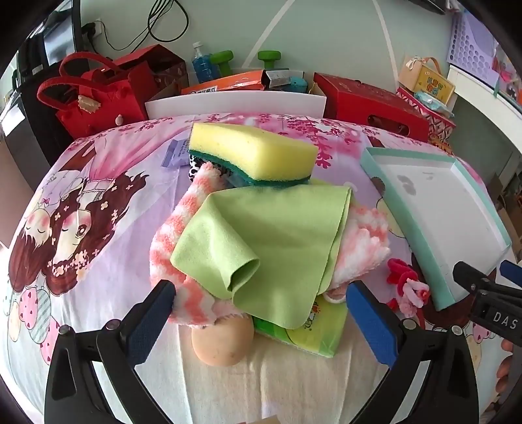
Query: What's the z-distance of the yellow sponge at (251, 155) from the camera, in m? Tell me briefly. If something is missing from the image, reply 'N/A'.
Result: Measured from the camera, the yellow sponge at (251, 155) is 0.119 m away.
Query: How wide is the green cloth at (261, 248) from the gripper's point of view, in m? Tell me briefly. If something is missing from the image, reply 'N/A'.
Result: In reality, the green cloth at (261, 248) is 0.092 m wide.
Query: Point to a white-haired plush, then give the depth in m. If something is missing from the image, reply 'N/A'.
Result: N/A
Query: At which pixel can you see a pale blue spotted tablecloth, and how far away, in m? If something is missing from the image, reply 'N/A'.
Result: N/A
